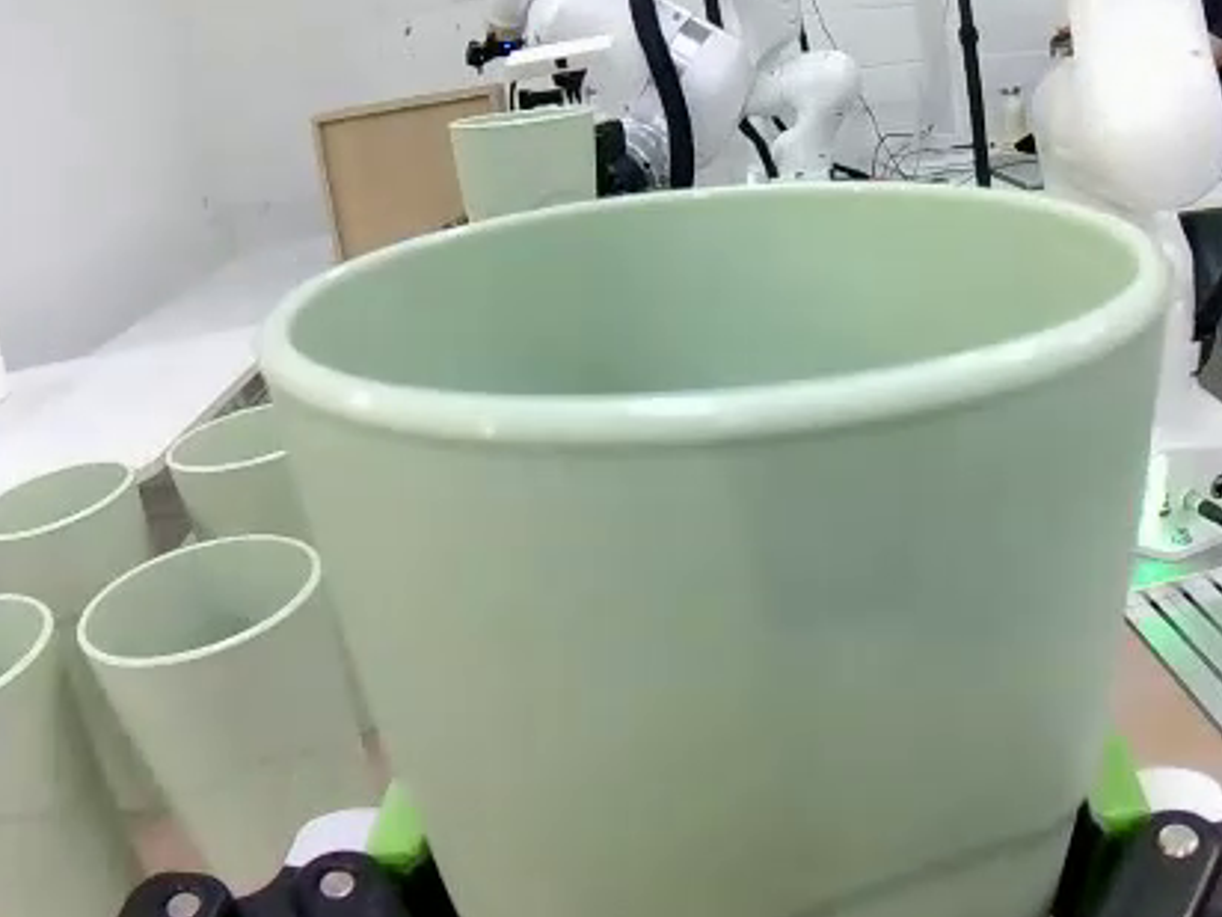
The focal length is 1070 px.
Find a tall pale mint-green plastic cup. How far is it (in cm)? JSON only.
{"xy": [725, 503], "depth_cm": 6.2}
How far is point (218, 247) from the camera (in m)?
3.197
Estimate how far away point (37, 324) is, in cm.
204.5
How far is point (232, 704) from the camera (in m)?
0.304
